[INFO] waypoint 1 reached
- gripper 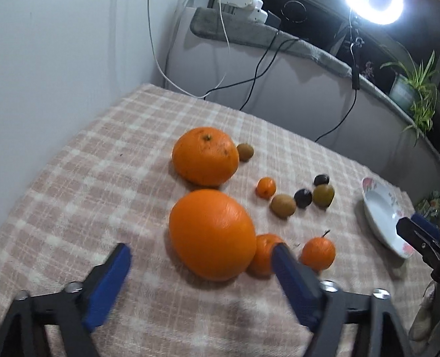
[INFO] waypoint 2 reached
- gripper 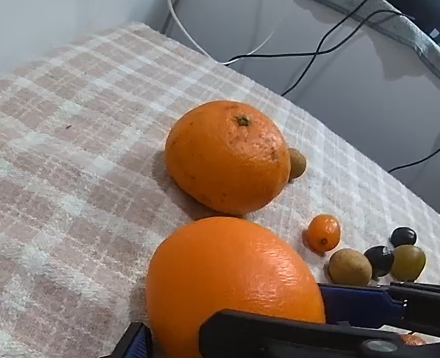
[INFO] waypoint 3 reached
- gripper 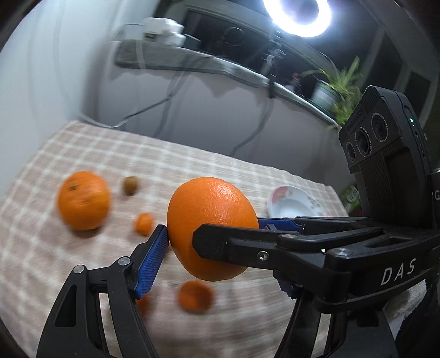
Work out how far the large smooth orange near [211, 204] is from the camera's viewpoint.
3.9 inches
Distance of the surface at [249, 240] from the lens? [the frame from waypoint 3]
2.8 inches
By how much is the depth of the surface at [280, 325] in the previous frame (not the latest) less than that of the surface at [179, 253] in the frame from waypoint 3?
1.2 inches
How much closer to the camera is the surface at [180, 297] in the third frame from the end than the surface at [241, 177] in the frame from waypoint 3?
8.0 inches
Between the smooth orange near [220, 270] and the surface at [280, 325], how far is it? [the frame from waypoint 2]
1.3 inches
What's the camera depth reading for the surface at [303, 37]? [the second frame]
18.0 inches
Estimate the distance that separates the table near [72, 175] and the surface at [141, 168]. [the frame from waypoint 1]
3.3 inches
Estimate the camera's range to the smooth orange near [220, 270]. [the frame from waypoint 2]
3.8 inches
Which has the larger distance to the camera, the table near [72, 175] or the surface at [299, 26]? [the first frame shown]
The surface at [299, 26]
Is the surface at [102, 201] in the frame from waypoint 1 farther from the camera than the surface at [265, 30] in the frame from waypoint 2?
No
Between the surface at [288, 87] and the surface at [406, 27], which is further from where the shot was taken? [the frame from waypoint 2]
The surface at [288, 87]
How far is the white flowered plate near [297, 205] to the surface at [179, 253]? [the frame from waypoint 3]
11.5 inches
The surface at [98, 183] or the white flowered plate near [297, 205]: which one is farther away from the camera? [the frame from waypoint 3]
The white flowered plate near [297, 205]
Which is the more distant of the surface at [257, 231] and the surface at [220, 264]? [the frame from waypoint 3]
The surface at [220, 264]
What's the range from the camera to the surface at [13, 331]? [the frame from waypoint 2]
3.6 inches
